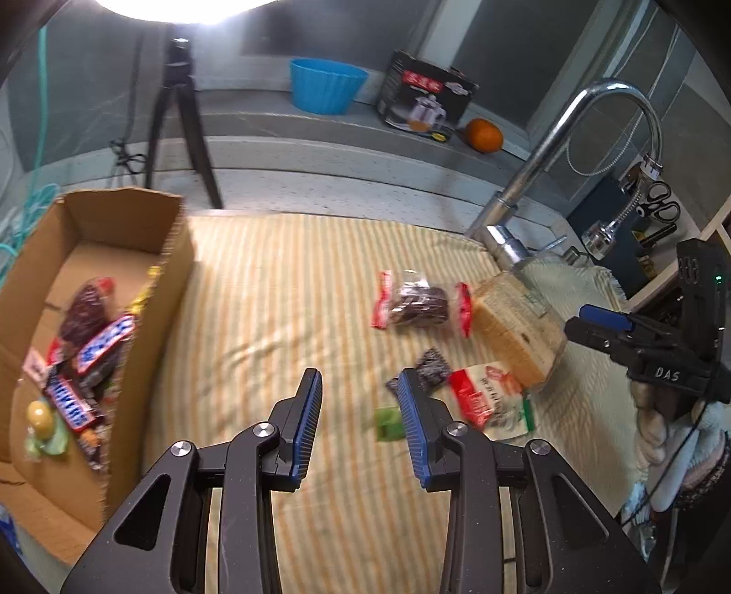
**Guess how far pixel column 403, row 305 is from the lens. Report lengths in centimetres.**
22.7 cm

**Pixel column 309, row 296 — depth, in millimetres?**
228 mm

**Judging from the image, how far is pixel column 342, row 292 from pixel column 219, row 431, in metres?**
0.148 m

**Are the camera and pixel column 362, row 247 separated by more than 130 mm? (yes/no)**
Yes

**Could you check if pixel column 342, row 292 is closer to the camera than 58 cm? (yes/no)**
Yes

